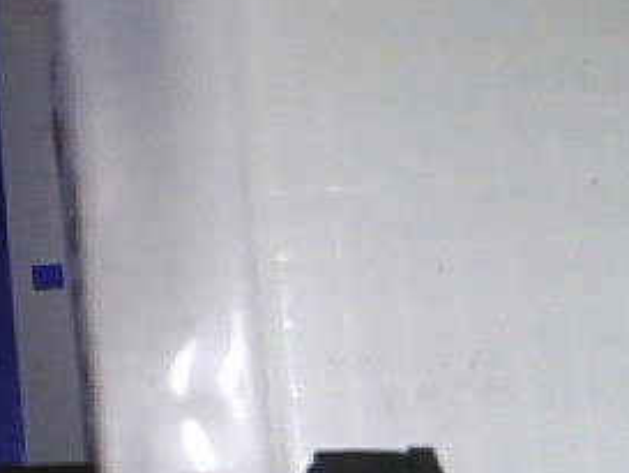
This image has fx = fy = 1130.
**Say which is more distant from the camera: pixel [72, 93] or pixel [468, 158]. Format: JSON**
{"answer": "pixel [468, 158]"}

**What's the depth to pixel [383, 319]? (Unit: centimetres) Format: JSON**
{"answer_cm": 33.2}

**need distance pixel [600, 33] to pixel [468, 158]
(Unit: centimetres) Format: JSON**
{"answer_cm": 5.5}

